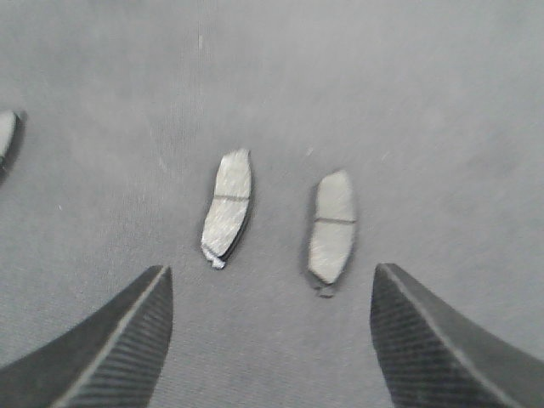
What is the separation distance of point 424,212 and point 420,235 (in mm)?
23

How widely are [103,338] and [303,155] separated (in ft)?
1.094

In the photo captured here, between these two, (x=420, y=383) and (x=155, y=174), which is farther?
(x=155, y=174)

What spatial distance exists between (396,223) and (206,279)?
6.70 inches

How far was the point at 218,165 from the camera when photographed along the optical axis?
0.401m

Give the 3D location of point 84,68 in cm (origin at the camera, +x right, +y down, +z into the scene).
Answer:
(-20.4, -13.3, 46.0)

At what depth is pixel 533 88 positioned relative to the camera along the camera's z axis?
42.3 cm

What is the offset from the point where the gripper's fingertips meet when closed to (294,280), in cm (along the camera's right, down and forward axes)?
(1.9, 4.6, 22.9)

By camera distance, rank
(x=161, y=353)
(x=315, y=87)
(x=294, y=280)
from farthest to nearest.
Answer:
(x=315, y=87), (x=294, y=280), (x=161, y=353)

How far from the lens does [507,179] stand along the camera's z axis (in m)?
0.380

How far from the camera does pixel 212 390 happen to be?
318 mm

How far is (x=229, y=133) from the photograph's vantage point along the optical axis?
41.6cm

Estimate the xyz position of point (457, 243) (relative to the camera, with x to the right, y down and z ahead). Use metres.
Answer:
(0.157, 0.045, 0.356)

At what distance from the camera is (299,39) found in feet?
1.528

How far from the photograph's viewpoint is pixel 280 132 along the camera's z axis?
41.4cm

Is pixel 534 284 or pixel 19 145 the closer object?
pixel 534 284

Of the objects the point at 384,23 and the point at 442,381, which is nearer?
the point at 442,381

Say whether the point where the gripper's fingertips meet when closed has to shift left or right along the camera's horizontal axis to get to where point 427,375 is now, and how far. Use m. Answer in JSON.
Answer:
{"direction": "right", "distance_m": 0.031}

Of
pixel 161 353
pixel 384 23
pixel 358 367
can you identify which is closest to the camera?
pixel 161 353

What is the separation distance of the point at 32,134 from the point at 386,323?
0.427 metres

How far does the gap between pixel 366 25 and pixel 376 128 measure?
0.453 ft

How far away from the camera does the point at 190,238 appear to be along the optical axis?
14.58 inches

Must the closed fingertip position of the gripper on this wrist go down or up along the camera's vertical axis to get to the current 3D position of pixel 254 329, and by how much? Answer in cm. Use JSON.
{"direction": "down", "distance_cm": 8.1}

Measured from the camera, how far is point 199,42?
0.470 m

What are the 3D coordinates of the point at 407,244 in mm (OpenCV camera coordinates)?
(115, 46, 358)

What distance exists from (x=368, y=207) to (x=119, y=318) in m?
0.311

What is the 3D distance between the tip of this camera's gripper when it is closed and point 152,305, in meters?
0.035
